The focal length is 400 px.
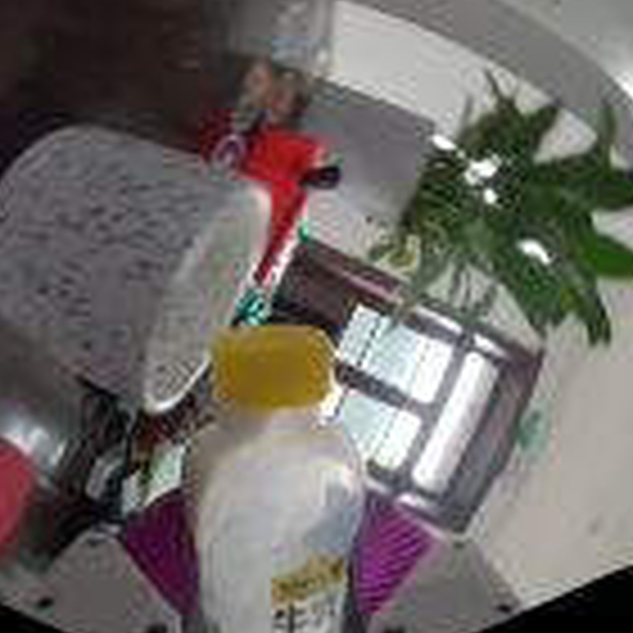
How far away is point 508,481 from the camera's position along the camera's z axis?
2.842 m

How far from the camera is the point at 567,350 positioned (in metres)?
2.936

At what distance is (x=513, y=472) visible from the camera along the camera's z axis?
2.848m

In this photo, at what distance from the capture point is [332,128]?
17.56 inches

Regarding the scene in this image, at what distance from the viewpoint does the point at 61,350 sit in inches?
4.60

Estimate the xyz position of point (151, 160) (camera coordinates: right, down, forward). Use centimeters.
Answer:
(-5.4, -5.3, 11.7)

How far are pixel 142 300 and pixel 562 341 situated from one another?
3.611 m

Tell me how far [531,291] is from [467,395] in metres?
3.209

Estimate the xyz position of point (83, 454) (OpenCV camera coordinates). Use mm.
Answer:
(-178, 108, 256)

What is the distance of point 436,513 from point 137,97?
360.4cm

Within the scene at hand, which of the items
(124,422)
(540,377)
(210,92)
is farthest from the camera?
(540,377)

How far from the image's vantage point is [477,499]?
286.4 centimetres

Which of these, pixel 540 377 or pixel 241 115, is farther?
pixel 540 377

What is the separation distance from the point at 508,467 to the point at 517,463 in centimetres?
9.2

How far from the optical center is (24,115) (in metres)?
0.092

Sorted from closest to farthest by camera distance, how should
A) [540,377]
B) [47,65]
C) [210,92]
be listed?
[47,65]
[210,92]
[540,377]

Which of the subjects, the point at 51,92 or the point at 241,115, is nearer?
the point at 51,92

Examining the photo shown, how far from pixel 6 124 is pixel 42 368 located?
128 mm

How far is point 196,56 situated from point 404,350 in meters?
3.342

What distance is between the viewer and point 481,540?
2.787 metres

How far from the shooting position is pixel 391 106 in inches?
17.91

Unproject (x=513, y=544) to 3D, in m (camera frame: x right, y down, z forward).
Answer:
(1.617, 1.765, 2.437)

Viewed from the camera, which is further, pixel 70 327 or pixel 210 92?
pixel 210 92
